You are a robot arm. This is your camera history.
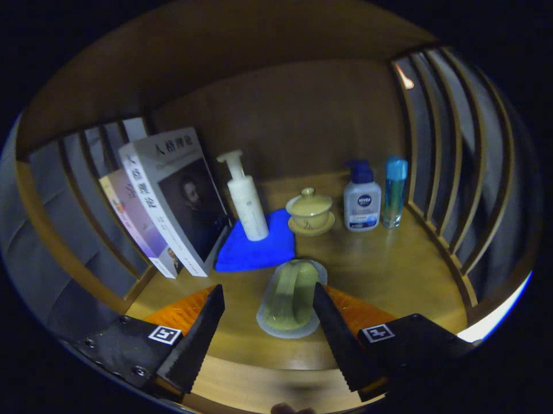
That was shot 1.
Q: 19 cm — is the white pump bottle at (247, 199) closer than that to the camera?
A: nope
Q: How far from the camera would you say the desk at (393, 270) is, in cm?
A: 21.5 cm
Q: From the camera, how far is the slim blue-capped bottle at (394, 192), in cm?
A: 25.9 cm
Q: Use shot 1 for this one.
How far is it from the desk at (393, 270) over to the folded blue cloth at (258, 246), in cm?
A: 21.4 cm
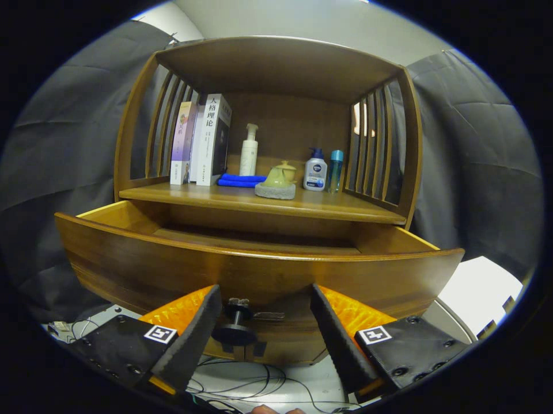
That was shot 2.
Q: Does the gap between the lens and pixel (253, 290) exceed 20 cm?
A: nope
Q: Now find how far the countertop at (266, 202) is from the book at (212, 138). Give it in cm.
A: 23.6 cm
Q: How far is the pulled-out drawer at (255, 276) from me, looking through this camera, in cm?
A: 12.9 cm
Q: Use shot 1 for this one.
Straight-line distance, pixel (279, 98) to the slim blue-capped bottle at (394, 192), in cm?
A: 27.0 cm
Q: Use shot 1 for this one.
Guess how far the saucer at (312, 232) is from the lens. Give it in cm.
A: 31.2 cm
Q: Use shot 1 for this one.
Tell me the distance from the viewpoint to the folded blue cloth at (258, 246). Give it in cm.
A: 29.7 cm
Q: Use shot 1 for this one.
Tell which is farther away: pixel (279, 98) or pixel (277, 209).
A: pixel (277, 209)
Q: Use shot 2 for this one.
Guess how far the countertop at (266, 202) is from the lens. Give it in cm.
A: 28.4 cm
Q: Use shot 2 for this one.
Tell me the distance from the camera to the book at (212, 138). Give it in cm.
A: 38.2 cm
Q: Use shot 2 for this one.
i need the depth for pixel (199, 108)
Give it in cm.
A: 38.4 cm
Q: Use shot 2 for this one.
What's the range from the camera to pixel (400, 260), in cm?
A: 13.4 cm
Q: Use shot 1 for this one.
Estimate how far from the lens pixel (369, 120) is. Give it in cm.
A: 28.1 cm
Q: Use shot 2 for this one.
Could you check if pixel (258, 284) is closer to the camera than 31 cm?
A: yep
